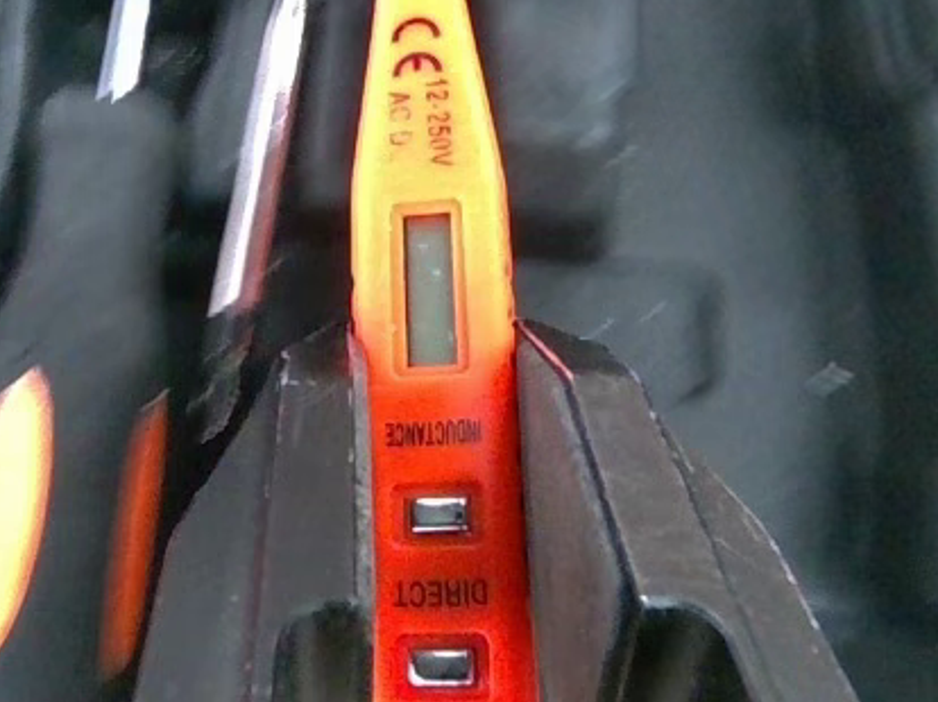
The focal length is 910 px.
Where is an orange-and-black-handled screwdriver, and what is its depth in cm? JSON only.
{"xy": [456, 678], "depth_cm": 8.4}
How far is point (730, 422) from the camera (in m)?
0.117
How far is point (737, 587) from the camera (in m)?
0.061
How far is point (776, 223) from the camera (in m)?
0.127
